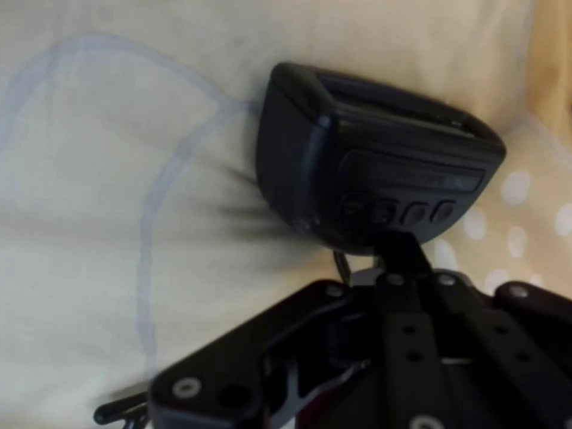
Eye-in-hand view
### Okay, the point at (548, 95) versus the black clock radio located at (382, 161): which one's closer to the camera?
The black clock radio located at (382, 161).

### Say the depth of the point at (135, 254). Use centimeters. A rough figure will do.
14 cm.

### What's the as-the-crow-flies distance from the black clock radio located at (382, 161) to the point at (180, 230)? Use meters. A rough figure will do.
0.07 m.

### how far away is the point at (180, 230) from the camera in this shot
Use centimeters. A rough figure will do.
15 cm.

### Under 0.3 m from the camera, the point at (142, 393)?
Yes.

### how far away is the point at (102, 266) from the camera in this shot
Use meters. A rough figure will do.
0.14 m.

